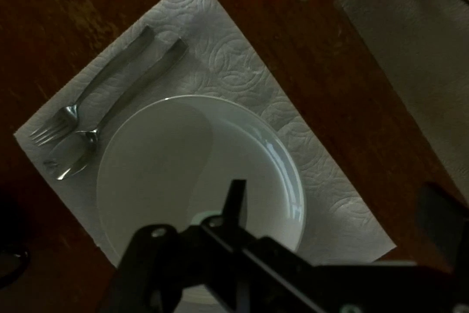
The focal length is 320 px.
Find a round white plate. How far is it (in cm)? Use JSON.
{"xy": [193, 142], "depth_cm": 33.2}
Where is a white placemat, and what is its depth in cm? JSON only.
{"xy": [221, 71], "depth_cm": 32.7}
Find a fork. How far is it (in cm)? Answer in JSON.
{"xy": [61, 124], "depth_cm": 35.6}
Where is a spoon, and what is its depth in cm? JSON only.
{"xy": [72, 153], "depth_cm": 34.7}
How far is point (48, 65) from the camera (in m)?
0.353
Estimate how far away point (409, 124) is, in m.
0.315
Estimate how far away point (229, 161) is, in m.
0.334
